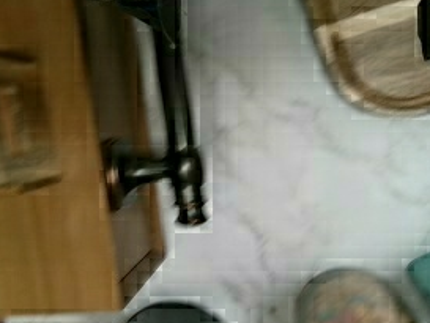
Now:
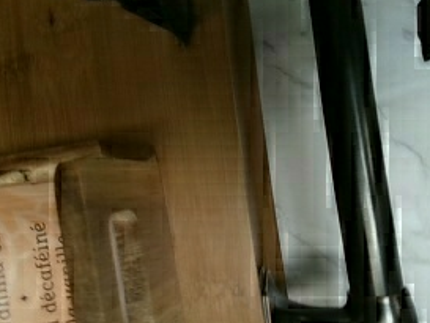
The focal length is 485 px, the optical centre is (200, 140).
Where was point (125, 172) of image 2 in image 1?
[10, 66]
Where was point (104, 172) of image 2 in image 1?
out of view
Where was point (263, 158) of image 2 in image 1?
[137, 76]
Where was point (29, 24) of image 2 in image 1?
out of view
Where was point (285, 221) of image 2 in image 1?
[154, 119]
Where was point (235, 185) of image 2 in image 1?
[82, 78]
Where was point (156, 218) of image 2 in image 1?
[35, 95]
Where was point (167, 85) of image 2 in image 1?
[42, 21]
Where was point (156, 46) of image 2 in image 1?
out of view
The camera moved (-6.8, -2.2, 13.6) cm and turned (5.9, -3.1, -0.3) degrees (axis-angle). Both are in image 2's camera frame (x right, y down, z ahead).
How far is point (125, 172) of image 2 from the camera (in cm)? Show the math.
Match in image 1: (10, 66)
Lens distortion: small
With the camera's turn undone = (10, 66) rotated by (-5.9, 3.1, 0.3) degrees = (42, 117)
Shift in x = 42 - 125 = -83 px
Pixels from centre = 42 - 200 = -158 px
Depth = (focal length · move right - pixels from centre · move ahead) / shift = (485 · (-6.8) - (-158) · 13.6) / (-83) = (-3298 - (-2148.8)) / (-83) = -1149.2 / (-83) = 13.8 cm
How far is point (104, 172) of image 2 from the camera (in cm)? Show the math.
Match in image 1: out of view, so can't triangulate
Estimated depth ≈ 12.6 cm
